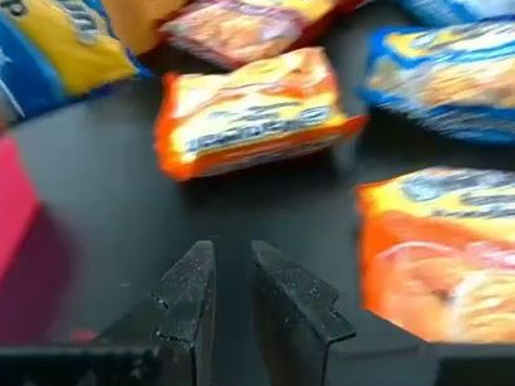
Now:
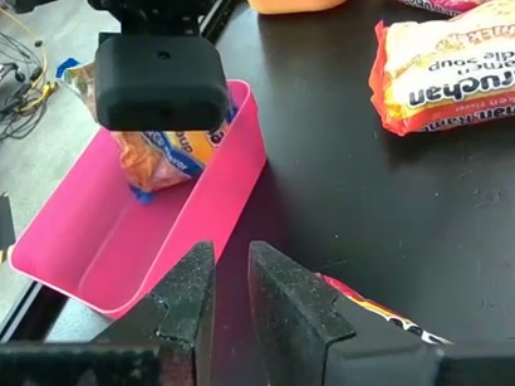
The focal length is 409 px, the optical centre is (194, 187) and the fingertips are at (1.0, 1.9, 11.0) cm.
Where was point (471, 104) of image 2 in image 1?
[236, 152]
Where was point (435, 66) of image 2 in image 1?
[210, 115]
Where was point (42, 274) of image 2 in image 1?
out of view
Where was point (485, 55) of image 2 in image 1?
[247, 108]
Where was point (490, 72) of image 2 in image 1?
[250, 123]
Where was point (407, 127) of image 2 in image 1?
[189, 172]
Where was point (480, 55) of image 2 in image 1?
[244, 108]
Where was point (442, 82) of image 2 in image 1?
[215, 131]
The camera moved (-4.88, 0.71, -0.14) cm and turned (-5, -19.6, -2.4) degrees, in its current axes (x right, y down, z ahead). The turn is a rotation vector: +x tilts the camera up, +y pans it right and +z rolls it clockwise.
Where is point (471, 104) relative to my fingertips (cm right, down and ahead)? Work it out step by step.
Same point in image 1: (236, 152)
Lens distortion: small
With the camera's turn undone = (236, 152) rotated by (5, 19.6, 2.4) degrees = (393, 115)
Disparity in x = 393 - 471 = -78 px
Pixels from centre = 393 - 194 = 199 px
Depth = (focal length × move right - pixels from centre × move ahead) / disparity = (409 × (-4.88) - 199 × (-0.14)) / (-78) = (-1995.92 - (-27.86)) / (-78) = -1968.06 / (-78) = 25.2 cm
Right of the camera ≈ 17.3 cm
Down from the camera ≈ -5.1 cm
From the fingertips = (right, down, depth) - fingertips = (17.3, -5.1, 25.2) - (1.0, 1.9, 11.0) = (16.3, -7.0, 14.2) cm
If I closed now, would that point be between the fingertips? no
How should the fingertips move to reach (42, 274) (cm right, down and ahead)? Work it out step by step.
Same point in image 1: out of view, so can't triangulate
Estimated depth ≈ 29.4 cm
Right of the camera = (x - centre x) × depth / focal length = (42 - 194) × 29.4 / 409 = -10.9 cm
Down from the camera = (y - centre y) × depth / focal length = (274 - 187) × 29.4 / 409 = 6.3 cm
From the fingertips = (right, down, depth) - fingertips = (-10.9, 6.3, 29.4) - (1.0, 1.9, 11.0) = (-11.9, 4.4, 18.4) cm
If I closed now, would that point be between the fingertips? no
